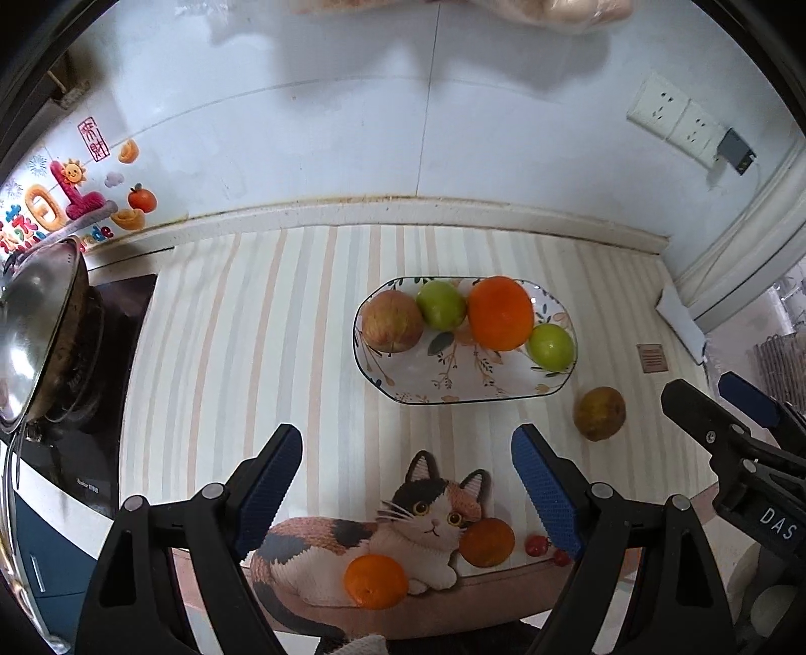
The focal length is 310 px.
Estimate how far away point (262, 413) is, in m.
0.323
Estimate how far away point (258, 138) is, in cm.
29.1
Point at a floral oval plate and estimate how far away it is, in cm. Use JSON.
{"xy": [446, 367], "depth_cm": 35.2}
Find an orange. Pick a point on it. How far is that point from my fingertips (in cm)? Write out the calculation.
Where the fingertips would meet: at (404, 422), depth: about 13.1 cm
Orange: at (499, 306), depth: about 31.0 cm
Forward = object depth - fingertip depth = 31.0 - 13.1 = 17.9 cm
Right of the fingertips: about 9.9 cm
Down from the fingertips: about -7.3 cm
Straight-line distance = sqrt(forward^2 + right^2 + down^2) = sqrt(17.9^2 + 9.9^2 + (-7.3)^2) = 21.7 cm
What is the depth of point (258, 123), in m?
0.270
